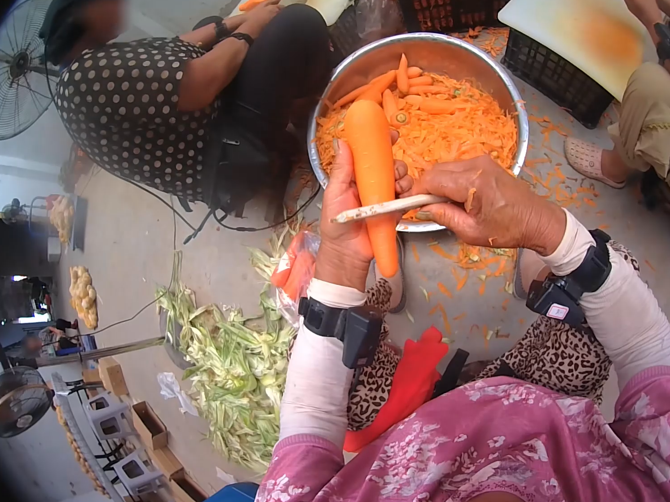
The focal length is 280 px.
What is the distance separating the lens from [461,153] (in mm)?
497

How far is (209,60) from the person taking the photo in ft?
1.305

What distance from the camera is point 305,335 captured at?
0.299m

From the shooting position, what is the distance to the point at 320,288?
29.0cm

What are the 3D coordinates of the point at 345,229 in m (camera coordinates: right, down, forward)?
(0.010, -0.022, 0.272)

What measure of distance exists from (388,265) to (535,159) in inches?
24.58

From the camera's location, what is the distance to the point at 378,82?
664 millimetres

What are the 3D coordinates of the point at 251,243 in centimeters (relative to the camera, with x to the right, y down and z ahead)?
(-28.8, -2.6, 91.7)

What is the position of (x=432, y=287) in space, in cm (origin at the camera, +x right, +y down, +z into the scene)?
(25.7, 9.9, 69.6)

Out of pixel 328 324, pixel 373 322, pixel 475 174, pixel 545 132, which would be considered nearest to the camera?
pixel 475 174

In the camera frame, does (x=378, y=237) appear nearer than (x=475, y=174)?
No

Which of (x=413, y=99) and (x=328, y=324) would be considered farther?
(x=413, y=99)

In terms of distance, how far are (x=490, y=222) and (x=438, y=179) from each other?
0.056 meters

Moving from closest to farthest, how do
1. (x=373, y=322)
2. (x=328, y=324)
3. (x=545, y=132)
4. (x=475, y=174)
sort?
(x=475, y=174) → (x=373, y=322) → (x=328, y=324) → (x=545, y=132)

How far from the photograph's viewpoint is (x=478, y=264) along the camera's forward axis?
64.5 centimetres

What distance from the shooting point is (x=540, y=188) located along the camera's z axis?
1.879ft

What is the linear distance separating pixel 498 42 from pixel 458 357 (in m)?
0.959

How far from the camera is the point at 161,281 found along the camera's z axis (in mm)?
1185

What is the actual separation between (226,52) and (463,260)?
0.745 meters

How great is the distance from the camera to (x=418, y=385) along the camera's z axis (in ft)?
1.280

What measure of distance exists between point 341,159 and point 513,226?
16.9 cm

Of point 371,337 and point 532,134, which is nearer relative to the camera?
point 371,337

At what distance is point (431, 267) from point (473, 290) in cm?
13.1
